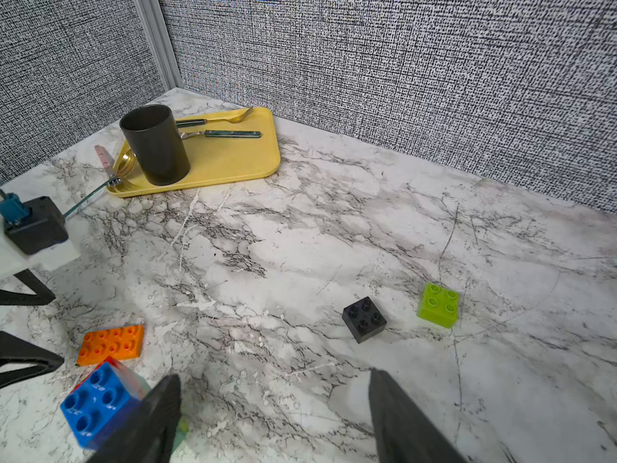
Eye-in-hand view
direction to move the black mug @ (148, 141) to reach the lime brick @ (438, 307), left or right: right
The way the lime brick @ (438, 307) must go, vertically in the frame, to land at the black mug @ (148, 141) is up.
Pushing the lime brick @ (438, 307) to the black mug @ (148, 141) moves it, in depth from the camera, farther
